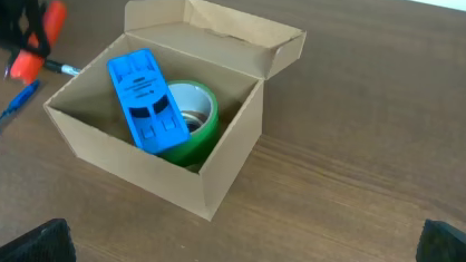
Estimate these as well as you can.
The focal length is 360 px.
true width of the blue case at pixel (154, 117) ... 5.0 cm
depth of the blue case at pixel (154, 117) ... 37.5 cm
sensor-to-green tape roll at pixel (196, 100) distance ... 43.0 cm
